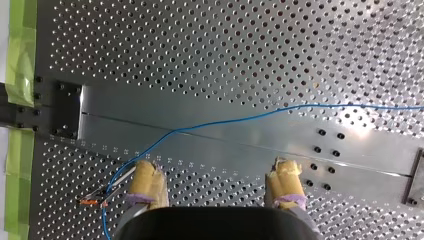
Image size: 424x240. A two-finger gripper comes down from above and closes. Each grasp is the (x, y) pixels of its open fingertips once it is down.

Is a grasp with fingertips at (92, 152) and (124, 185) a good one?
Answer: No

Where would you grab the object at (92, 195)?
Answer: [[96, 180], [113, 207]]

